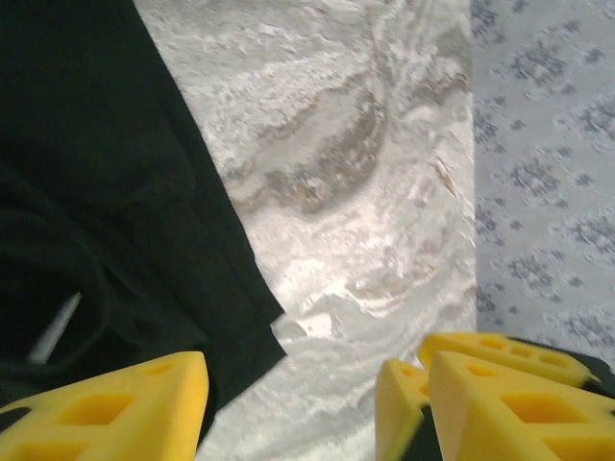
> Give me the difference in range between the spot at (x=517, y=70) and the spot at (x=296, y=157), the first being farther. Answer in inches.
~5.7 in
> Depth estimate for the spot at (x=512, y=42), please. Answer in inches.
~15.1 in
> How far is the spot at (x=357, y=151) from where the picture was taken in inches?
~10.9 in
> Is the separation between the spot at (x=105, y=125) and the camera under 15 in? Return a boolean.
true
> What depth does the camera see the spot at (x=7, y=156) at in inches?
~5.5 in
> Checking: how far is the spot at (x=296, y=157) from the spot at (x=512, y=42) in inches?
~11.7 in
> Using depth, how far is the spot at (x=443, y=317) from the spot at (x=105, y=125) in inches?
~13.9 in
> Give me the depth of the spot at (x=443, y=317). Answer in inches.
~15.5 in
